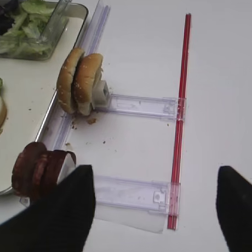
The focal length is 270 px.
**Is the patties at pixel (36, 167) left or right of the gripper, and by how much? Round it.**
Approximately 13 centimetres to the left.

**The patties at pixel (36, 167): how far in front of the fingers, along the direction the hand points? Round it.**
Roughly 15 centimetres ahead of the tips.

